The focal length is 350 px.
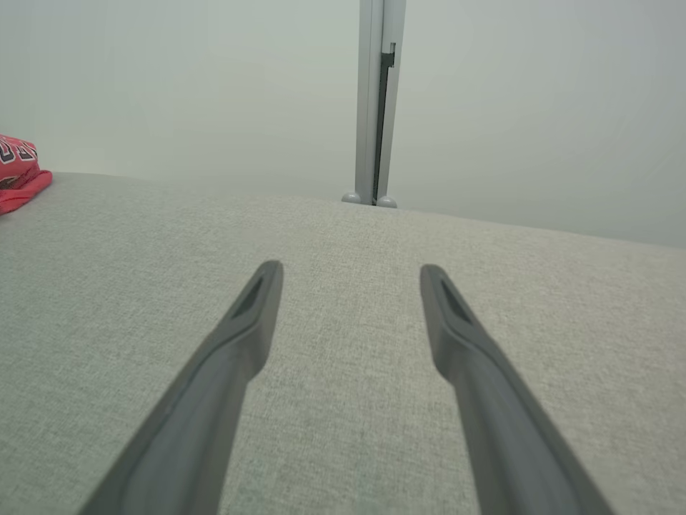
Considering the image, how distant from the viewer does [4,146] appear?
0.370 metres

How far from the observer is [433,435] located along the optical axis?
0.164 m

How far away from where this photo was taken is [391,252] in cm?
29.3

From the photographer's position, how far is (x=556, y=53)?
1.555ft

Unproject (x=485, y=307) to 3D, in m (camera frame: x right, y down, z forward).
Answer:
(0.097, 0.034, 0.236)

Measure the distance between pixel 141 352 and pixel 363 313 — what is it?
13.3cm

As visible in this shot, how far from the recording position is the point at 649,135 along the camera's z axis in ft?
1.612

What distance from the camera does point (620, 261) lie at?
295mm

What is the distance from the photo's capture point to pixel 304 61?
0.574m

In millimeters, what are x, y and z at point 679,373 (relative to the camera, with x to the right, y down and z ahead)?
(197, 68, 192)

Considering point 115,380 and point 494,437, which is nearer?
point 494,437

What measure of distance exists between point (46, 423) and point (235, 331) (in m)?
0.163

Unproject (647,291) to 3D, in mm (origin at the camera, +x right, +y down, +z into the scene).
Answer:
(236, 26, 258)

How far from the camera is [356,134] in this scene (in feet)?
2.030

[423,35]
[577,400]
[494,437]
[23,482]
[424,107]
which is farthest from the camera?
[424,107]

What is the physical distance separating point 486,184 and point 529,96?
15.1 cm

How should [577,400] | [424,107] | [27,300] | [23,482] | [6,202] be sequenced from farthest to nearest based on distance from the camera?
[424,107] > [6,202] > [27,300] > [577,400] > [23,482]

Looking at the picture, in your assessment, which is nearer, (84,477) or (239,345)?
(239,345)

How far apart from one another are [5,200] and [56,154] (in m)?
0.620

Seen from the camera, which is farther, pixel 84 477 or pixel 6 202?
pixel 6 202

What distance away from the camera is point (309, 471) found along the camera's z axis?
0.498 ft

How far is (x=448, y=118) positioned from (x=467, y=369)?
0.568m

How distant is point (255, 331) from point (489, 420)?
53mm
